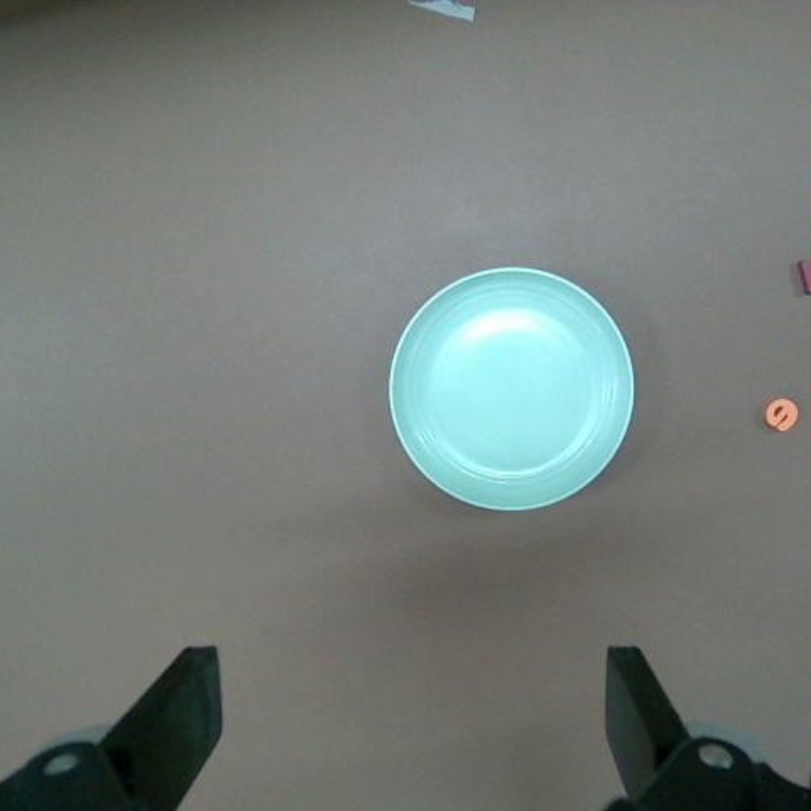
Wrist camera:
hand-frame displacement to the green plate at <512, 379> = 5.7 centimeters right, 5.6 centimeters up, 38.9 centimeters forward.
